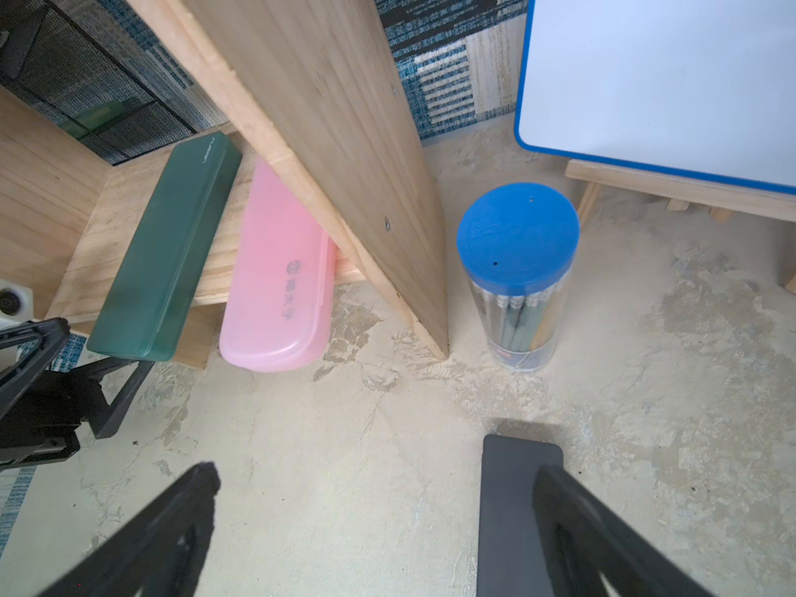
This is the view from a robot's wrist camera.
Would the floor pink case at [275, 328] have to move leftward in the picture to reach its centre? no
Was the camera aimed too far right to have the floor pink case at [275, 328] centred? yes
